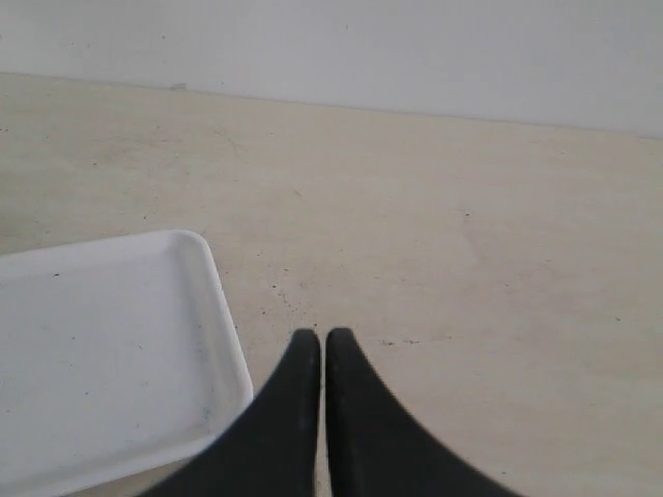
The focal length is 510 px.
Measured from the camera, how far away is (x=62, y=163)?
0.499 meters

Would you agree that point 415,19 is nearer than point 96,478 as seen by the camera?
No

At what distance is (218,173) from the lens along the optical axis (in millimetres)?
507

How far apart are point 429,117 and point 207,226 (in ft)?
1.172

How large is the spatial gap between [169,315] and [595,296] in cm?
32.4

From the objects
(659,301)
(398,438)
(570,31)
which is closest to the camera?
(398,438)

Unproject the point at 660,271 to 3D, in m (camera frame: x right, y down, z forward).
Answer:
(0.281, 0.038, 0.439)

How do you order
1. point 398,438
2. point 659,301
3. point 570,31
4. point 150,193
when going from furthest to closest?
point 570,31 → point 150,193 → point 659,301 → point 398,438

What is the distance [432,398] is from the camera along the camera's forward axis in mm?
317

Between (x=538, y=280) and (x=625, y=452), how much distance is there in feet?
0.484

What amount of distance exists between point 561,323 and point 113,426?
12.10 inches

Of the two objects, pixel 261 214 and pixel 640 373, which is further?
pixel 261 214

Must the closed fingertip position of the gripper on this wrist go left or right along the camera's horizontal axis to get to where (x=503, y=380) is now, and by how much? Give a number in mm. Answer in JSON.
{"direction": "right", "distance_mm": 113}

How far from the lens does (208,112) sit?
622 mm

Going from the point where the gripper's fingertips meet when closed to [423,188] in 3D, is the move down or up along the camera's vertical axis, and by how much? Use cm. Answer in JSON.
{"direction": "up", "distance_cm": 7.1}

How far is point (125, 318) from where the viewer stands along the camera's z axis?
13.65 inches

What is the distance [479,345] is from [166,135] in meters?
0.398

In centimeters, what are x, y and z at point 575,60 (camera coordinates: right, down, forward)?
(30.1, -20.5, 63.3)

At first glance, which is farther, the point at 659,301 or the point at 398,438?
the point at 659,301

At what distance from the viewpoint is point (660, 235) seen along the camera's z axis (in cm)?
48.3

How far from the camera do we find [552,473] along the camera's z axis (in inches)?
11.16

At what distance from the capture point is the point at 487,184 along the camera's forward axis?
533mm

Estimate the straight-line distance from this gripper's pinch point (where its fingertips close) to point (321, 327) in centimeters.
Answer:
23.8

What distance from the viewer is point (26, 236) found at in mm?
405

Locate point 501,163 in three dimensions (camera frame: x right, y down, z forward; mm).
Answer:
(193, -72, 577)

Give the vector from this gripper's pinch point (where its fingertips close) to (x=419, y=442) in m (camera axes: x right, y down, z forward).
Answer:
(0.013, -0.002, -0.048)

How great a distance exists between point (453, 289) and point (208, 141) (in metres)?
0.314
